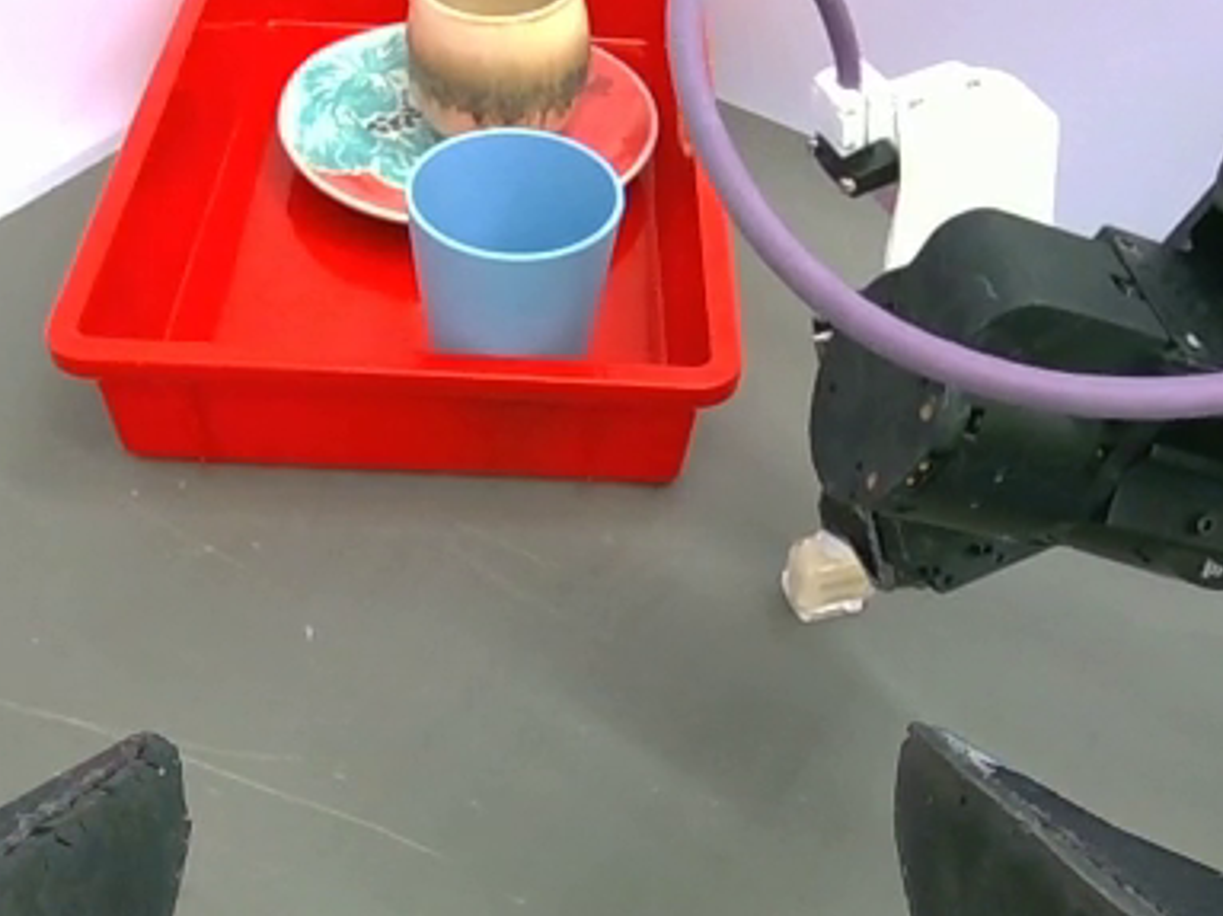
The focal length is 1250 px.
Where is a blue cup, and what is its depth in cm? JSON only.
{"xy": [515, 205], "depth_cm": 54.2}
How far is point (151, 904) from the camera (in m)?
0.135
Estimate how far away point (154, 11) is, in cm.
76.2
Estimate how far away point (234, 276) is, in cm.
66.7
